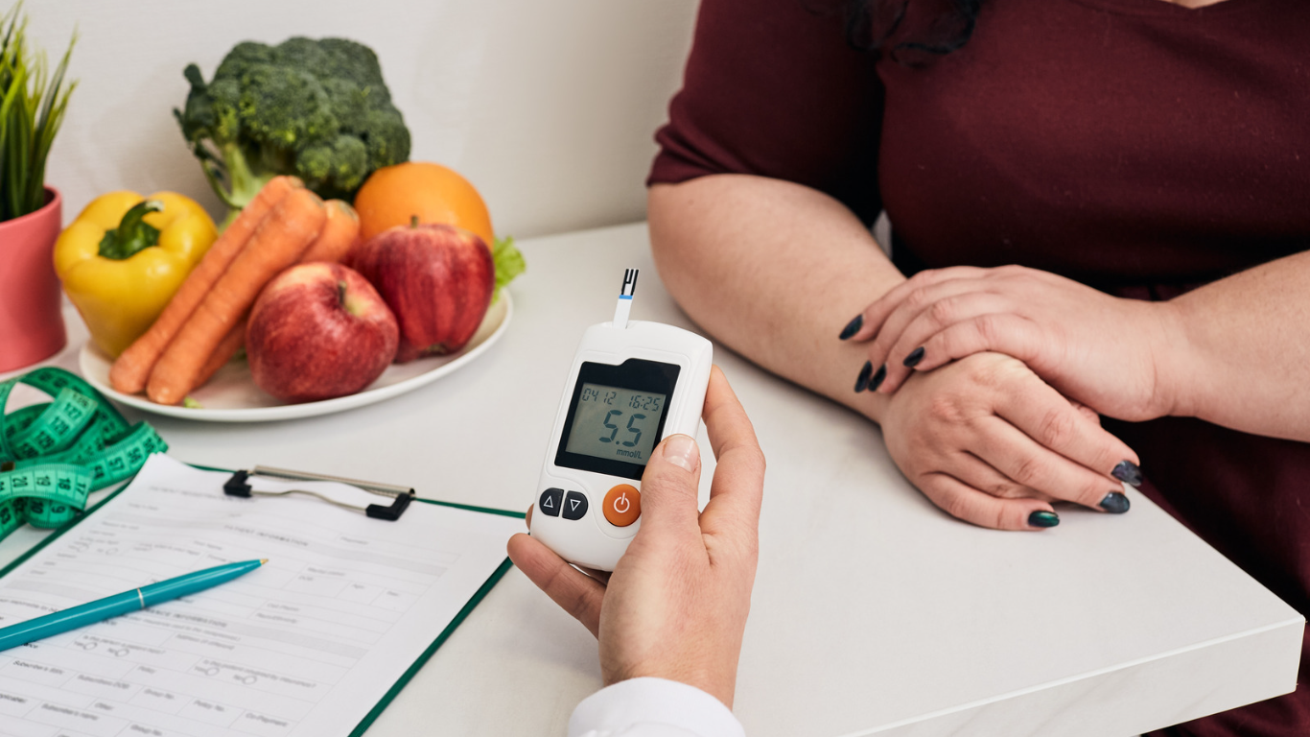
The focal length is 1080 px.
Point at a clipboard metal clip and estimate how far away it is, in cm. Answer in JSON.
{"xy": [282, 474], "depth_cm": 53.9}
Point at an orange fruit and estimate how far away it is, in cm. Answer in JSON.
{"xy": [421, 200], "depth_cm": 72.4}
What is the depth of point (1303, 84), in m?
0.533
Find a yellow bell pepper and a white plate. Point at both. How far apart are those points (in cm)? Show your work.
Yellow bell pepper: pixel (129, 261), depth ~ 64.0 cm
White plate: pixel (268, 408), depth ~ 60.1 cm
Difference in the image plane ~ 12.8 cm
Depth difference = 64.0 - 60.1 = 3.9 cm
Distance = sqrt(difference in the image plane**2 + depth difference**2) = sqrt(12.8**2 + 3.9**2) = 13.4 cm
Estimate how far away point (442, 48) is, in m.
0.834
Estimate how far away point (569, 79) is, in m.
0.887
